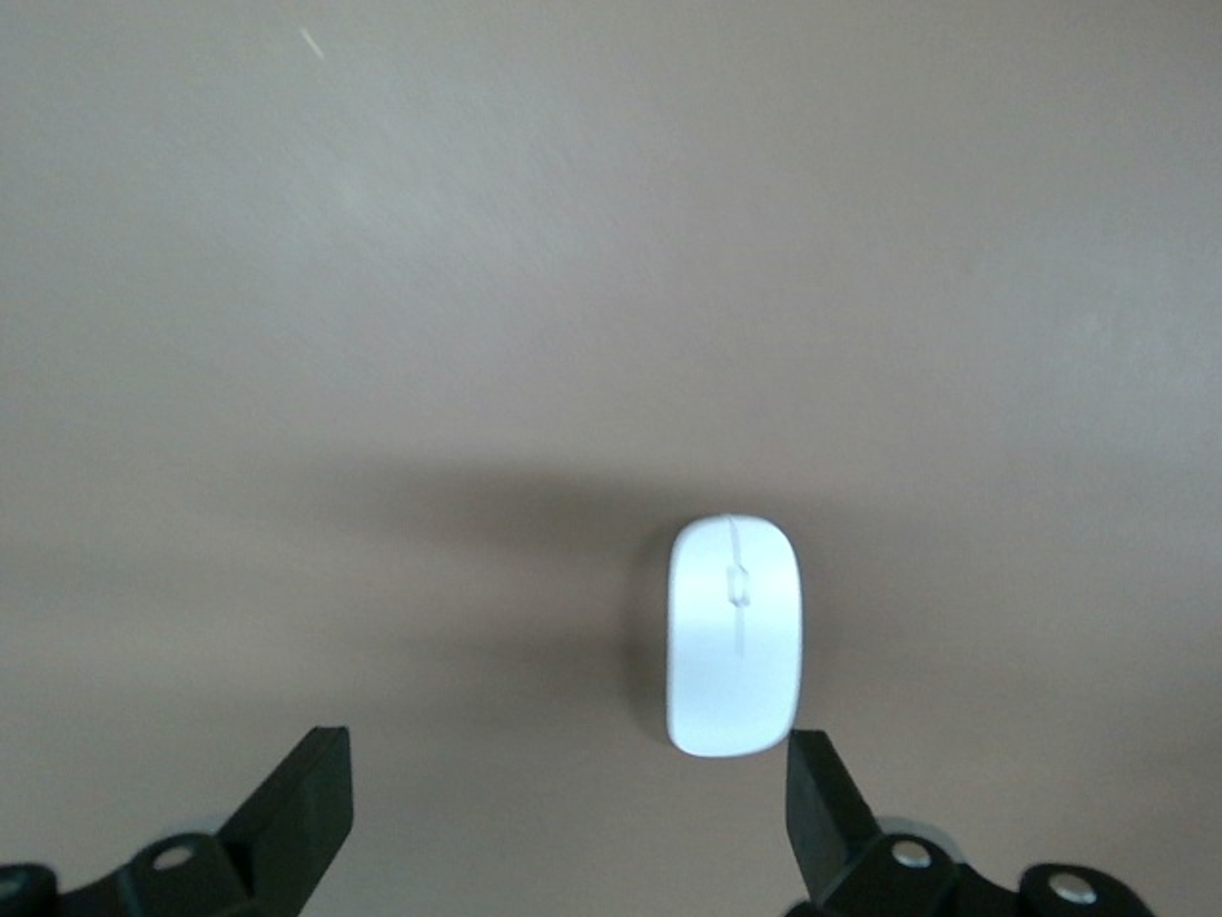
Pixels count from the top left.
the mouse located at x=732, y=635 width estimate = 6 cm
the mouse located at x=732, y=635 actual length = 11 cm
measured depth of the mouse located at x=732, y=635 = 32 cm
